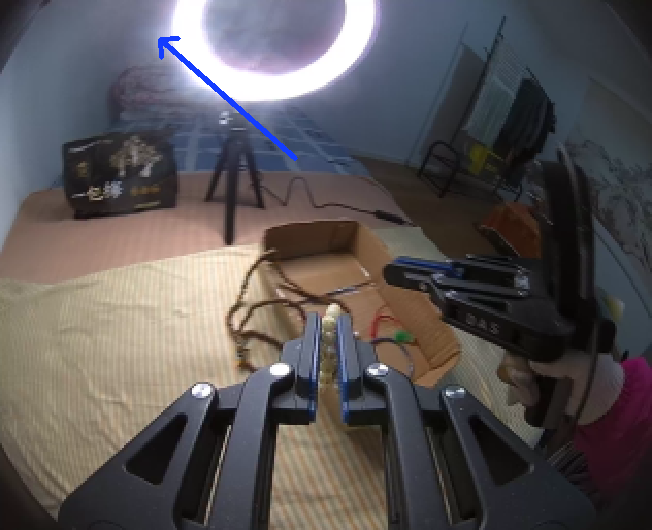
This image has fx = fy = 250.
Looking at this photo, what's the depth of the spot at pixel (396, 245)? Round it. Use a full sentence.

Along the camera's viewing axis, the spot at pixel (396, 245) is 49 cm out.

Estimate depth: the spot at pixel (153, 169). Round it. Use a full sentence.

From where the picture was taken, the spot at pixel (153, 169) is about 33 cm away.

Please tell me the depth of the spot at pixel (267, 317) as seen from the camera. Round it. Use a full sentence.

The image puts the spot at pixel (267, 317) at a depth of 30 cm.

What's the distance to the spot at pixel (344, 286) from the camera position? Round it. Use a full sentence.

The camera sees the spot at pixel (344, 286) at a depth of 36 cm.

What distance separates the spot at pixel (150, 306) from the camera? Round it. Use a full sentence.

The image puts the spot at pixel (150, 306) at a depth of 25 cm.

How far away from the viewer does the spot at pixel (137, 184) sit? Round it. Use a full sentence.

From the lens, the spot at pixel (137, 184) is about 32 cm away.

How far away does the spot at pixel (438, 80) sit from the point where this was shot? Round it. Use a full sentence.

The spot at pixel (438, 80) lies at roughly 154 cm from the camera.

